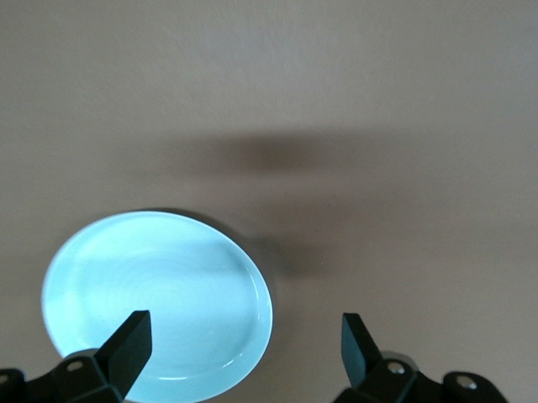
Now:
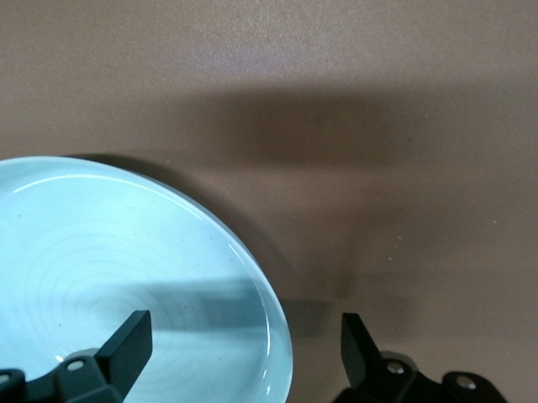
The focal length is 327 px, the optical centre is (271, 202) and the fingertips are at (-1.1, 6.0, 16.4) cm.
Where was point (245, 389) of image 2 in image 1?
[241, 345]
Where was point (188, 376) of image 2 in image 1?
[206, 339]
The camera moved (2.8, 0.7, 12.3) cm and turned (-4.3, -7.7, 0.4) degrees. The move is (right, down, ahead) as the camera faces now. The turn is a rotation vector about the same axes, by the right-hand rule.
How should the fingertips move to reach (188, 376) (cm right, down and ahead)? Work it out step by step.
Match in image 1: (206, 339)
Lens distortion: small
Corrected for the turn = (206, 339) rotated by (4.3, 7.7, -0.4) degrees = (253, 309)
Shift in y = 309 - 376 = -67 px
Pixels from centre = 309 - 202 = 107 px
Depth = (focal length * move down - pixels from centre * move ahead) / shift = (327 * 0.7 - 107 * 12.3) / (-67) = (228.9 - 1316.1) / (-67) = -1087.2 / (-67) = 16.2 cm
Right of the camera = (x - centre x) * depth / focal length = (188 - 271) * 16.2 / 327 = -4.1 cm
Down from the camera = (y - centre y) * depth / focal length = (376 - 202) * 16.2 / 327 = 8.6 cm
Offset = (right, down, depth) - fingertips = (-4.1, 8.6, 16.2) - (-1.1, 6.0, 16.4) = (-3.0, 2.6, -0.2) cm
Would the fingertips close on that exact spot? no
